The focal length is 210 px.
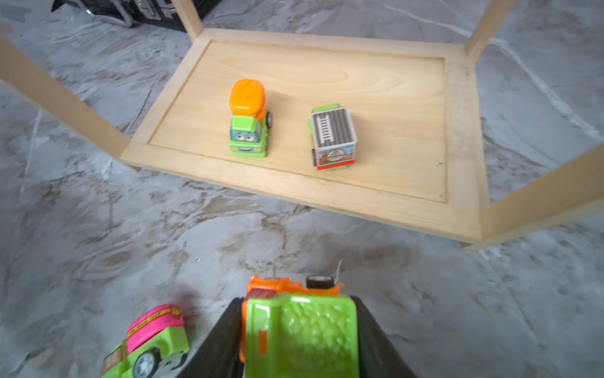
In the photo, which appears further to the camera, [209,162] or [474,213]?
[209,162]

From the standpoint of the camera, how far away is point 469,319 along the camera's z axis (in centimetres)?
13.4

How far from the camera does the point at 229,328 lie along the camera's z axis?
0.225 ft

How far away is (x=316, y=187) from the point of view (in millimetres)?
159

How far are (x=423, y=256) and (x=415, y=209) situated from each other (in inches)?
1.41

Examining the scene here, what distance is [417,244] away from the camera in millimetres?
156

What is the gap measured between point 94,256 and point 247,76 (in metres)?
0.21

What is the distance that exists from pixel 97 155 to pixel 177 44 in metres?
0.18

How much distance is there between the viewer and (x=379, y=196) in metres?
0.15

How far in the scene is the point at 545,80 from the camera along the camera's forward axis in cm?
20.3

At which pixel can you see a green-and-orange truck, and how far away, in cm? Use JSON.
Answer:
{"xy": [298, 329], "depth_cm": 7.1}

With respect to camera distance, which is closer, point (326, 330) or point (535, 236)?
point (326, 330)

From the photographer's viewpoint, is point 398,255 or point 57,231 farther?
point 57,231

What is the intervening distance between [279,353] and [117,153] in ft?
0.69

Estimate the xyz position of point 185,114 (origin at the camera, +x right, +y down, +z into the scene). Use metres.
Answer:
(-0.110, -0.067, 0.208)

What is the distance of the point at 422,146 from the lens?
16.5cm

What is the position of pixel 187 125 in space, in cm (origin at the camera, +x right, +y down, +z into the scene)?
(-10.5, -5.5, 20.2)

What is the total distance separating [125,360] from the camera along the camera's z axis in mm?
126
